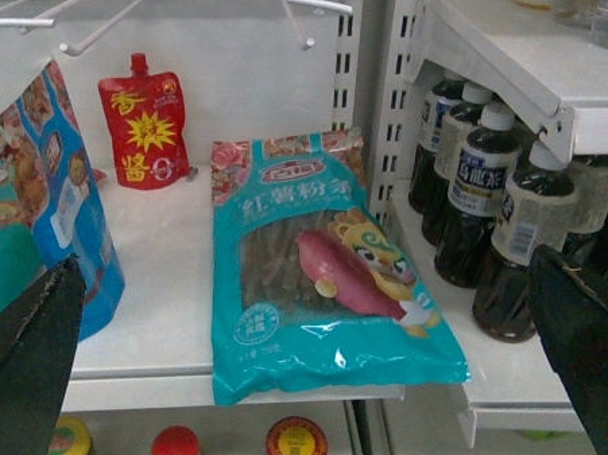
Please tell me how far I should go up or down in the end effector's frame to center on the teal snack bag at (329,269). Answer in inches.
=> Down 10.7 in
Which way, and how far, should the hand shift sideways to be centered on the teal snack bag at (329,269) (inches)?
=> Right 2.5 in
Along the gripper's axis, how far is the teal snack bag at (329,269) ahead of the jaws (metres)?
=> 0.301 m
